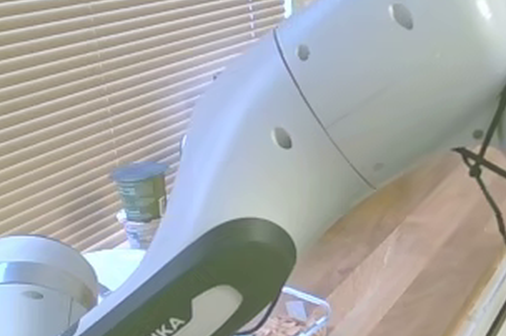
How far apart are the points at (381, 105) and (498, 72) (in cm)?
6.1
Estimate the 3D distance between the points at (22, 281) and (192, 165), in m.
0.156
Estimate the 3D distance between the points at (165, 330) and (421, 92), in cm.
17.6
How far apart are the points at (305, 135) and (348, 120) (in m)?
0.023
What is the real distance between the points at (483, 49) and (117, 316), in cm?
22.4
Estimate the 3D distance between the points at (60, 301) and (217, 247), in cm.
15.5
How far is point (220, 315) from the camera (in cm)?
34.6
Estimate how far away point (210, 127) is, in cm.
34.6
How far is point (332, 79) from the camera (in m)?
0.322
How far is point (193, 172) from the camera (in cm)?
34.3
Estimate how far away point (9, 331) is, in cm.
39.1
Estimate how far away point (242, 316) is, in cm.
35.2
